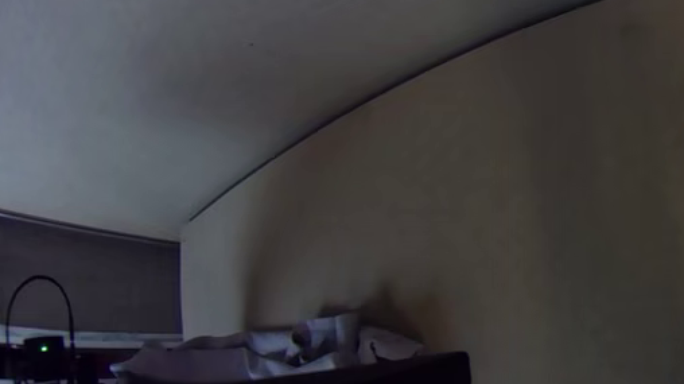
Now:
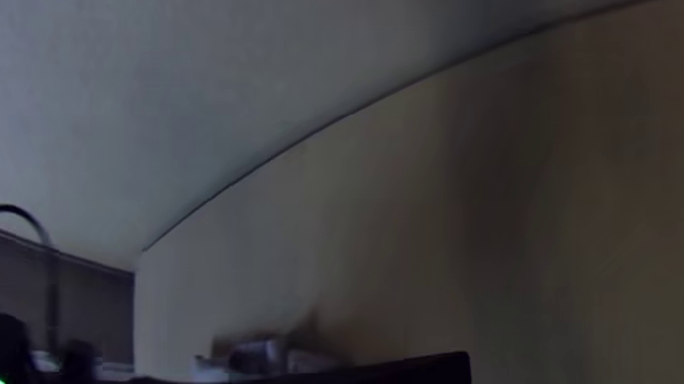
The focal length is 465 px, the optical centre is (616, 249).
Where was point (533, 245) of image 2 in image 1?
[638, 220]
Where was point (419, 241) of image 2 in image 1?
[507, 213]
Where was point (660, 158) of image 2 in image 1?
out of view
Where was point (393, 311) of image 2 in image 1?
[479, 287]
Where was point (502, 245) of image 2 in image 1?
[603, 219]
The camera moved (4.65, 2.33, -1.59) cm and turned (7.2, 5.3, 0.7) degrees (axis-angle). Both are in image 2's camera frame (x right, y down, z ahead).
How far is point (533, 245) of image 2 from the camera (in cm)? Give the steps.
Same point in image 1: (638, 220)
Lens distortion: small
With the camera's turn undone = (638, 220) rotated by (-7.2, -5.3, -0.7) degrees = (595, 279)
Disparity in x = 595 - 533 = 62 px
Pixels from centre = 595 - 616 = -21 px
Depth = (focal length * move right - pixels from centre * move ahead) / disparity = (465 * 4.65 - (-21) * (-1.59)) / 62 = (2162.25 - 33.39) / 62 = 2128.86 / 62 = 34.3 cm
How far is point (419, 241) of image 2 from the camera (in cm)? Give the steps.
Same point in image 1: (507, 213)
Lens distortion: too large to triangulate
Estimated depth ≈ 36.6 cm
